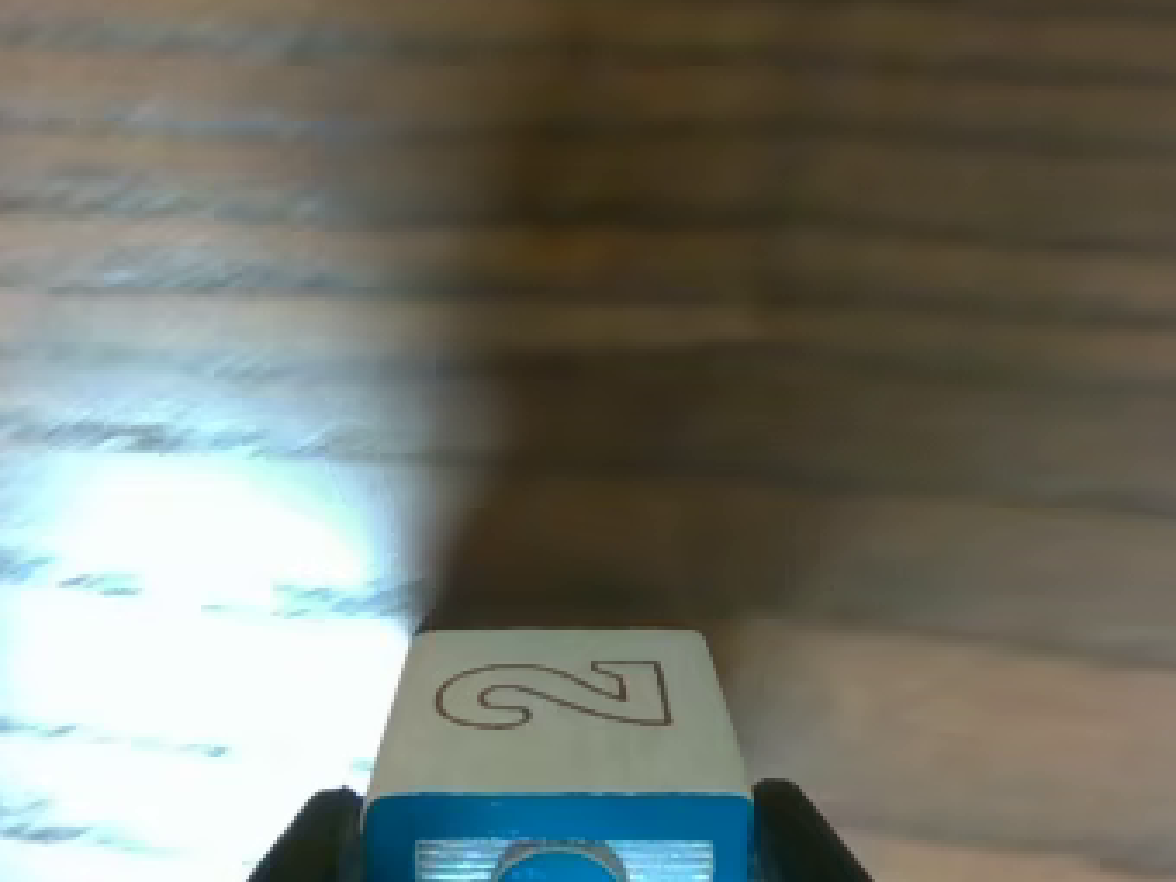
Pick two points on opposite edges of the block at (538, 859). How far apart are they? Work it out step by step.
Real span ≈ 2.7 cm
Edges: (364, 859), (745, 859)
Span in the image = 745 - 364 = 381 px
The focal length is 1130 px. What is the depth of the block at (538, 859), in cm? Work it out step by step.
Depth = focal length * real span / span in the image = 1130 * 2.7 / 381 = 8.0 cm
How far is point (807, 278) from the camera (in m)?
0.10
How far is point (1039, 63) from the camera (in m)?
0.10
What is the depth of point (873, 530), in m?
0.11
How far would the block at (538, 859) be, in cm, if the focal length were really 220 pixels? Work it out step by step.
Depth = focal length * real span / span in the image = 220 * 2.7 / 381 = 1.6 cm
